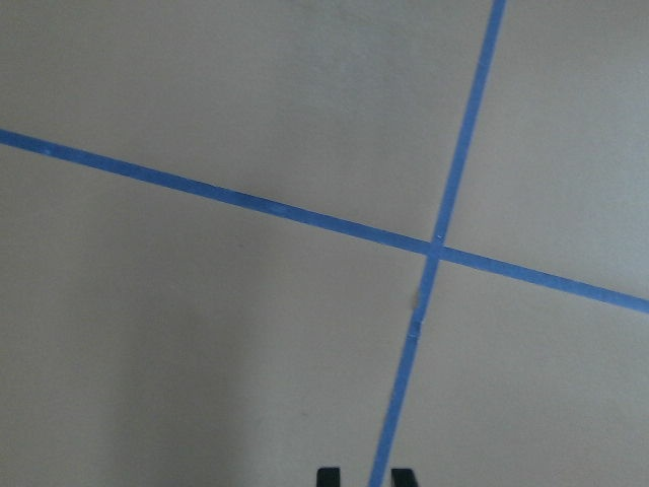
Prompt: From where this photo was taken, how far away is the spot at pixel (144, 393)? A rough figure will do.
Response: ~33 cm

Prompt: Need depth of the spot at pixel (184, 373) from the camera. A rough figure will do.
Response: ~33 cm

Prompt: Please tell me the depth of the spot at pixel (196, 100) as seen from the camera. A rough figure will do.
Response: ~34 cm

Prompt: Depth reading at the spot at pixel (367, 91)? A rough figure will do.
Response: ~35 cm

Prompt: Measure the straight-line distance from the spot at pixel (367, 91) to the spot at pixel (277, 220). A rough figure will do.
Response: ~12 cm

